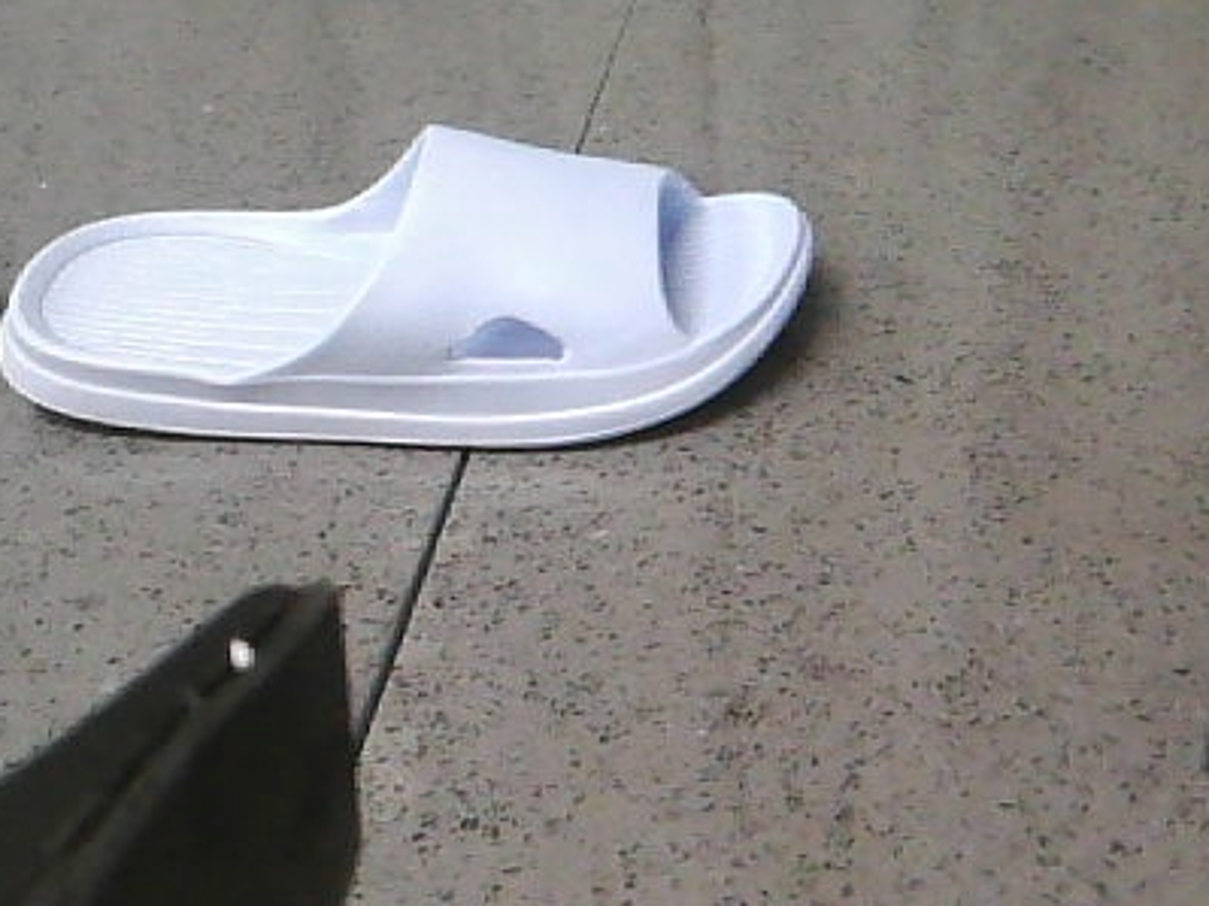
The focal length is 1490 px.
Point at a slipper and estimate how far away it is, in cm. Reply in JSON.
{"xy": [504, 295], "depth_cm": 41.5}
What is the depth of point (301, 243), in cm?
46.7
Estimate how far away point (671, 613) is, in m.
0.370
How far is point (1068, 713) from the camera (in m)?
0.342
